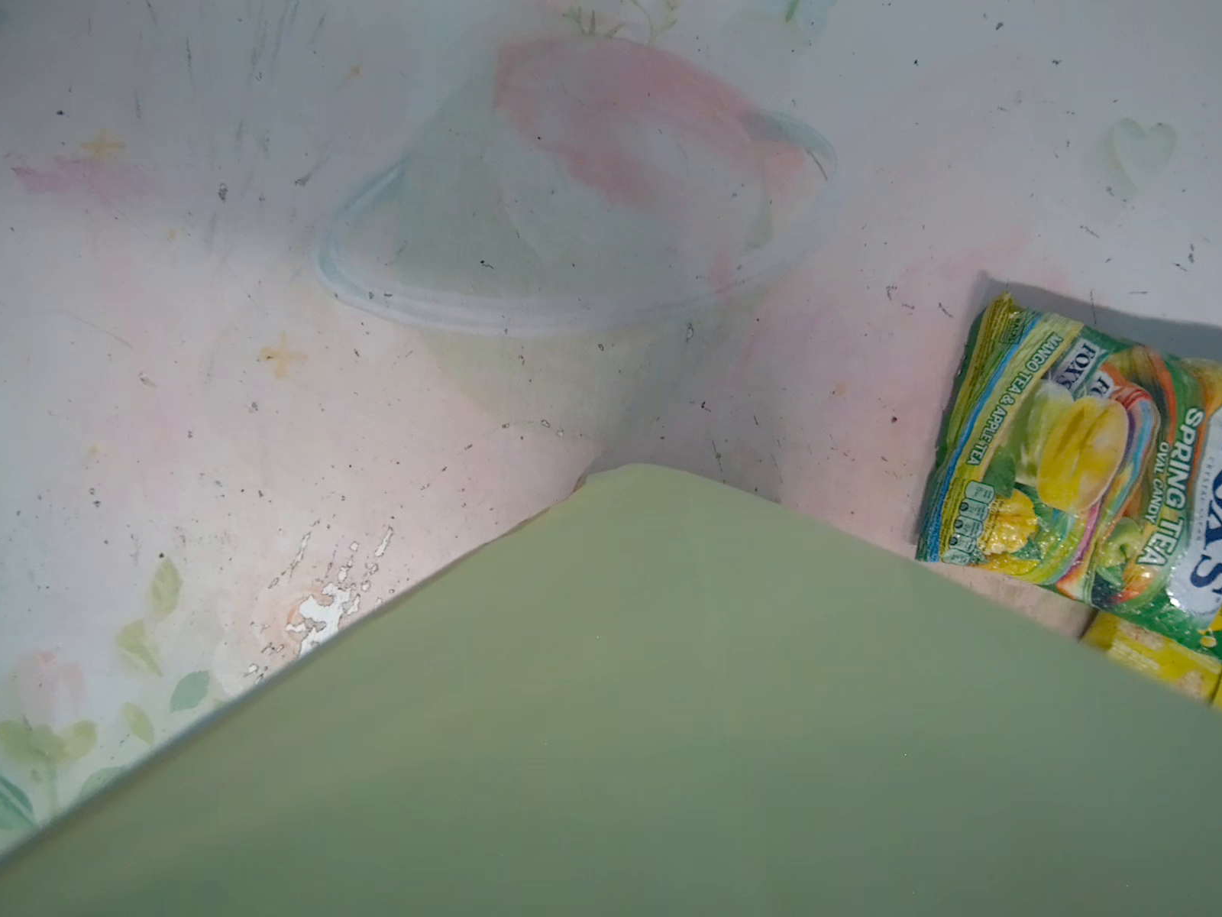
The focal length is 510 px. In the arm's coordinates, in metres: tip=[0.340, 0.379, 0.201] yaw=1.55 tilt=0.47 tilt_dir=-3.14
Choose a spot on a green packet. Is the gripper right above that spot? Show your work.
Green packet: at (1123, 482)
Going straight down, the gripper lands at: (683, 576)
Error right in the image ≈ 0.207 m
Error up in the image ≈ 0.049 m
Image right, in the arm's axes = (cos(yaw), sin(yaw)) = (cos(1.55), sin(1.55)) = (0.021, 1.000)
Image up, in the arm's axes = (-sin(yaw), cos(yaw)) = (-1.000, 0.021)
Move = error right × image right + error up × image up = 0.207 × (0.021, 1.000) + 0.049 × (-1.000, 0.021) = (-0.045, 0.208) m
Goal = tip + move = (0.340, 0.379) + (-0.045, 0.208) = (0.295, 0.587) m
Distance to move = √((-0.045)² + 0.208²) = 0.213 m
Lined up (within 0.02 m)? 0.213 ≥ 0.02, so no
